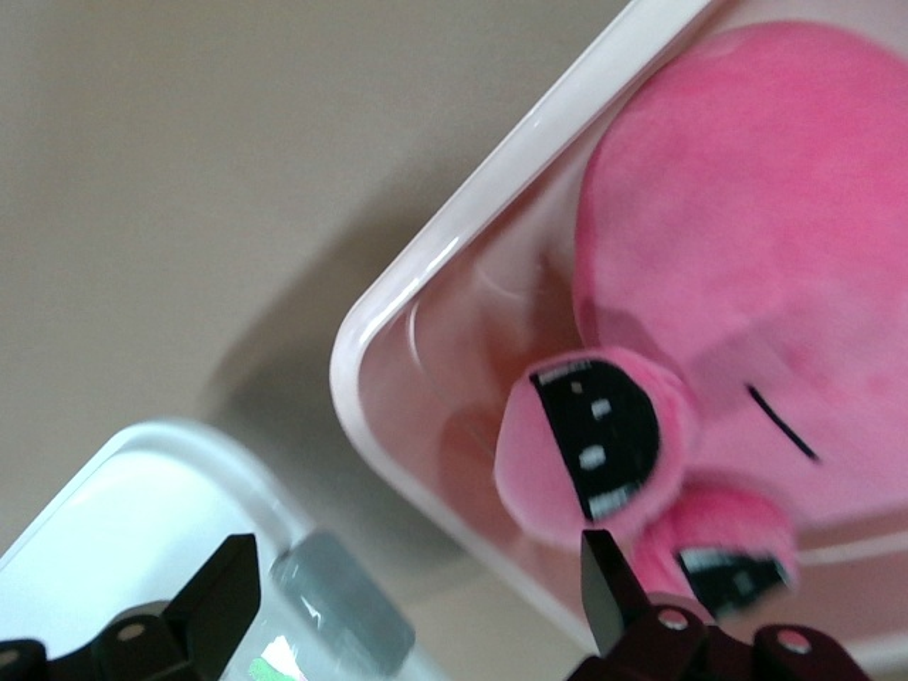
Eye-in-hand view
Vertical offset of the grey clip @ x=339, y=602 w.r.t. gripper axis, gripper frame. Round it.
It's 8 centimetres down.
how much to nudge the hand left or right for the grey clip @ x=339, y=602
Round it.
That's 5 centimetres left.
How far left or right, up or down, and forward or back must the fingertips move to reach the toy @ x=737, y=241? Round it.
9 centimetres right, 9 centimetres up and 0 centimetres forward, gripper frame.
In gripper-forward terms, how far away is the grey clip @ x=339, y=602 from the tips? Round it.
I'd say 10 centimetres.
